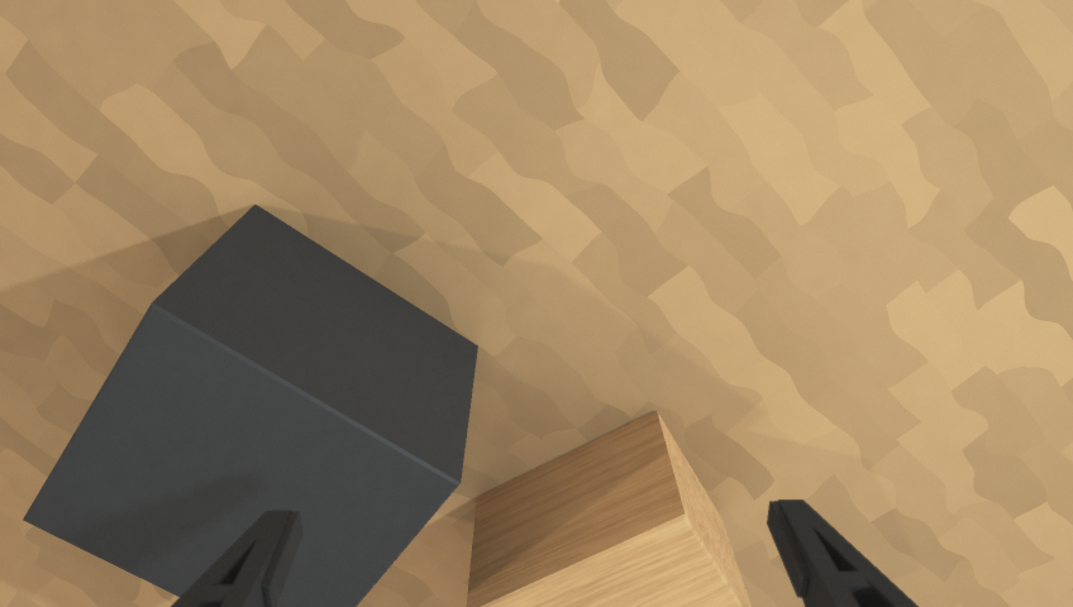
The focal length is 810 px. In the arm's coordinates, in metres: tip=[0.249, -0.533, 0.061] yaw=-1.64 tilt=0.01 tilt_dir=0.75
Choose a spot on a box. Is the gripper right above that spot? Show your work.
Box: pixel (267, 421)
Going straight down, the gripper lands at: (532, 201)
Error right in the picture ≈ -0.066 m
Error up in the picture ≈ -0.032 m
Picture right, in the arm's axes = (cos(yaw), sin(yaw)) = (cos(-1.64), sin(-1.64)) = (-0.069, -0.998)
Picture up, in the arm's axes = (-sin(yaw), cos(yaw)) = (0.998, -0.069)
Move = error right · picture right + error up · picture up = -0.066 · (-0.069, -0.998) + (-0.032) · (0.998, -0.069) = (-0.027, 0.068) m
Goal = tip + move = (0.249, -0.533) + (-0.027, 0.068) = (0.222, -0.465) m
Distance to move = √((-0.027)² + 0.068²) = 0.073 m
Lined up (within 0.02 m)? 0.073 ≥ 0.02, so no
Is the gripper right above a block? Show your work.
Block: pixel (605, 531)
Going straight down, the gripper lands at: (532, 201)
Error right in the picture ≈ 0.021 m
Error up in the picture ≈ -0.092 m
Picture right, in the arm's axes = (cos(yaw), sin(yaw)) = (cos(-1.64), sin(-1.64)) = (-0.069, -0.998)
Picture up, in the arm's axes = (-sin(yaw), cos(yaw)) = (0.998, -0.069)
Move = error right · picture right + error up · picture up = 0.021 · (-0.069, -0.998) + (-0.092) · (0.998, -0.069) = (-0.093, -0.015) m
Goal = tip + move = (0.249, -0.533) + (-0.093, -0.015) = (0.156, -0.548) m
Distance to move = √((-0.093)² + (-0.015)²) = 0.094 m
Lined up (within 0.02 m)? 0.094 ≥ 0.02, so no
